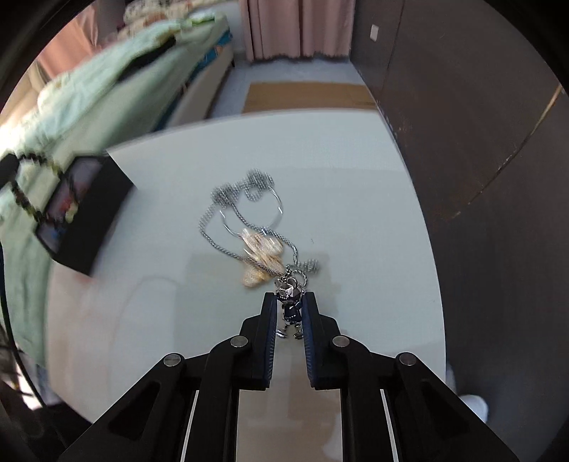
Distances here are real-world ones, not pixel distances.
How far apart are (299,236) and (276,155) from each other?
88 millimetres

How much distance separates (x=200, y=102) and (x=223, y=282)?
84.9 centimetres

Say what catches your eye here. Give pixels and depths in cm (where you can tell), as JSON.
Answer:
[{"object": "worktop", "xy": [356, 213], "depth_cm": 17.2}, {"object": "blurred silver chain", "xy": [228, 210]}, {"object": "small dark figurine pendant", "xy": [292, 309], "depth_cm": 12.4}]

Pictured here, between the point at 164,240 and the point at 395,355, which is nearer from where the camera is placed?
the point at 395,355

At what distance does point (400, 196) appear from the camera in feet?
0.571

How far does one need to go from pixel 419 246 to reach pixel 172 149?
0.279 m

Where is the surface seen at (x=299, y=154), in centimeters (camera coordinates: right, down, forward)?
(1.1, -8.7, 20.0)

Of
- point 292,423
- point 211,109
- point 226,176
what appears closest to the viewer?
point 292,423

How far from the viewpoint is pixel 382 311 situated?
14.2 cm

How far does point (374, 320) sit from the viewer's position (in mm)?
140

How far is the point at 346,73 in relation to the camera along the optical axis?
1.046 m

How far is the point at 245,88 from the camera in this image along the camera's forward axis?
0.996 m

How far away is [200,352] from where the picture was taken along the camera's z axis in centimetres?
13.9

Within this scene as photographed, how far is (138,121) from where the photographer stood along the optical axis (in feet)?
1.153

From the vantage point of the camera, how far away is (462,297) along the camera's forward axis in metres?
0.436

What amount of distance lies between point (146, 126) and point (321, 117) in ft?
1.429

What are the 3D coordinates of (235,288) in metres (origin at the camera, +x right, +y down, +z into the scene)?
(-0.039, 0.032, 0.157)

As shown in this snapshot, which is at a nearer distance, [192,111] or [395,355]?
[395,355]
